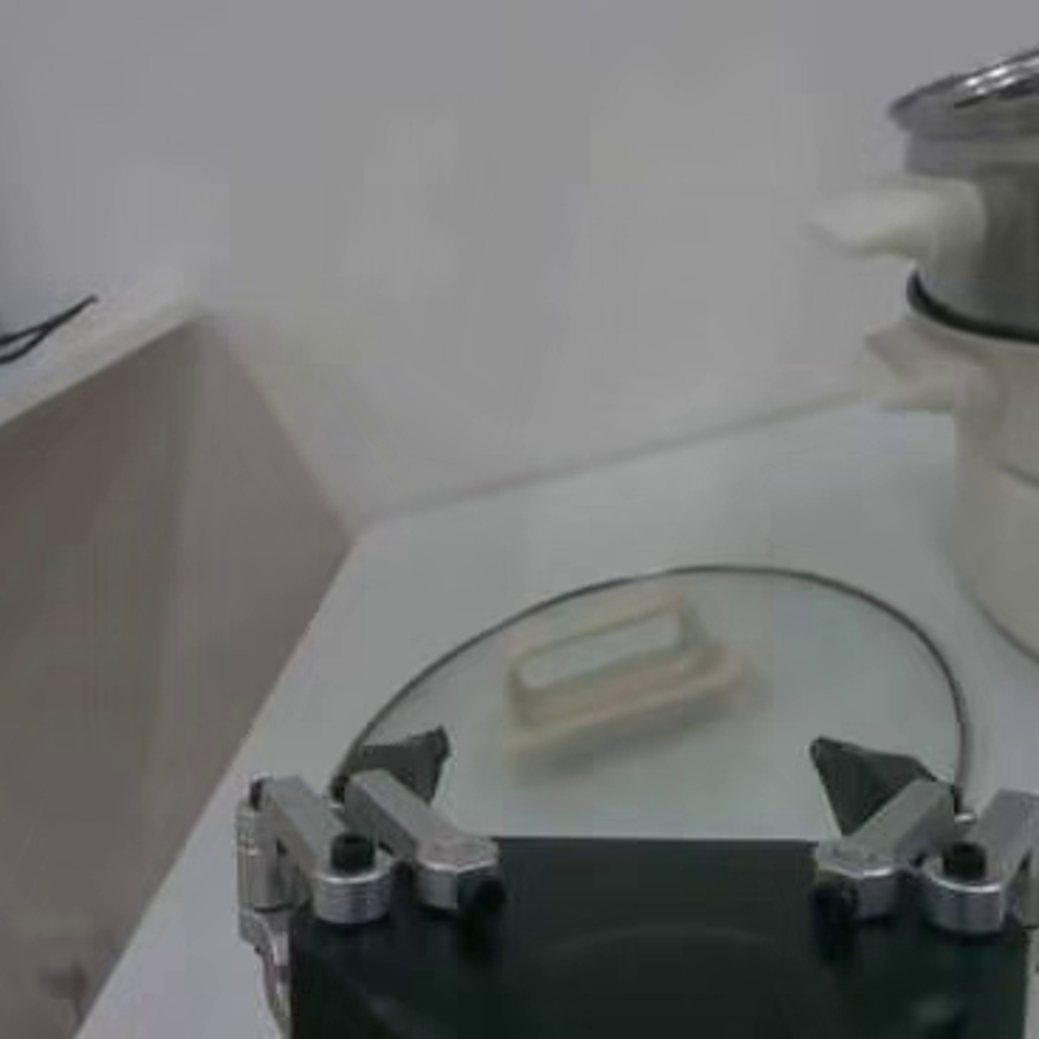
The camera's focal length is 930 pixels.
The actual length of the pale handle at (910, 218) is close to 5.9 centimeters.
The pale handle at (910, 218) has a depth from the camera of 31.2 centimeters.
